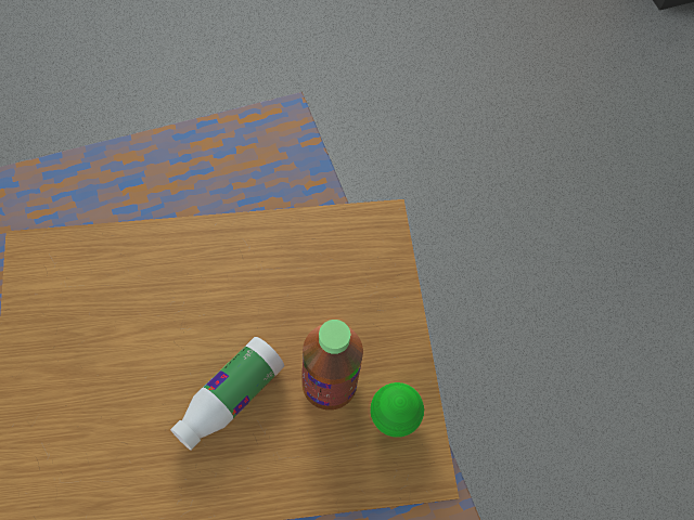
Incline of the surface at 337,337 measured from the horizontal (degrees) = 0 deg
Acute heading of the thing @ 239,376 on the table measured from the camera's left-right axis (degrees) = 49 deg
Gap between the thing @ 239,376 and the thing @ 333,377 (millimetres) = 21 mm
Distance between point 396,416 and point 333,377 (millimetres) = 85 mm
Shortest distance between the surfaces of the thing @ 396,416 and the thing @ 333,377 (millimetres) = 21 mm
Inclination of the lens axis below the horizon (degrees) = 62 deg
